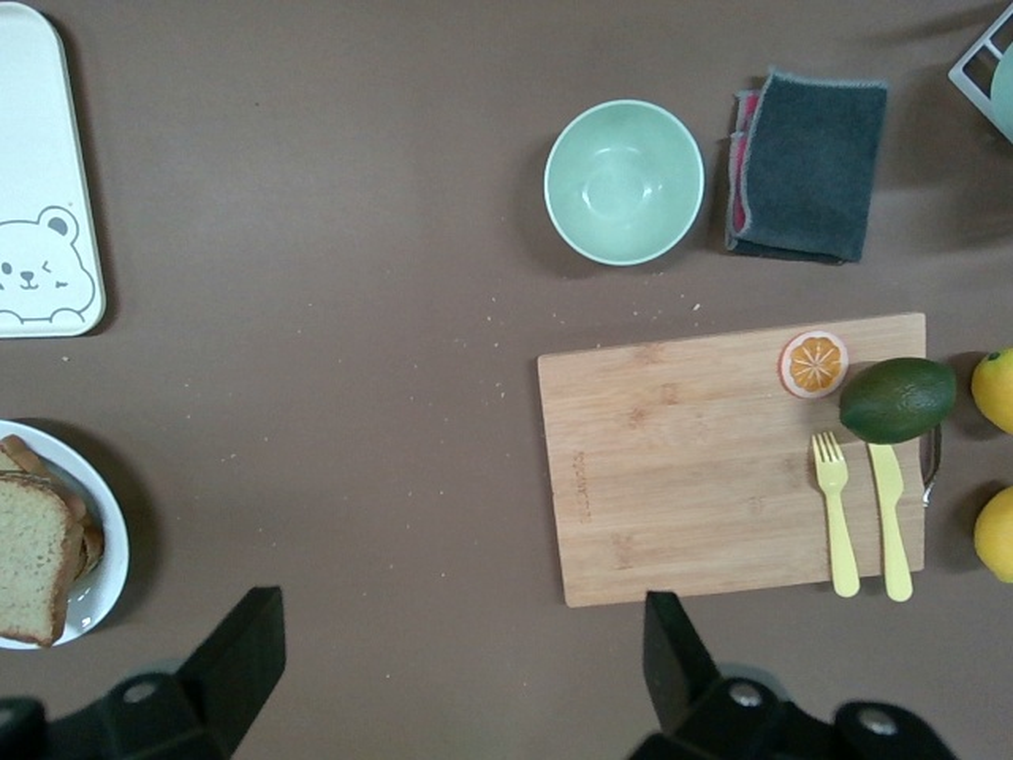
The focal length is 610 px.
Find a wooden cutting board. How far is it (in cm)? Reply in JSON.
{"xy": [687, 494], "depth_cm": 54.7}
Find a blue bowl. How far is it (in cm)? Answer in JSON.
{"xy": [624, 170], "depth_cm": 49.4}
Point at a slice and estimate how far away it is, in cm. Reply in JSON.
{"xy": [40, 531], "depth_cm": 52.4}
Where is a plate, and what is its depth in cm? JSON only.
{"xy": [97, 592], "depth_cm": 56.8}
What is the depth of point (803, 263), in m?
0.520
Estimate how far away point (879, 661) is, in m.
0.585
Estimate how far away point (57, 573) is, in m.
0.527
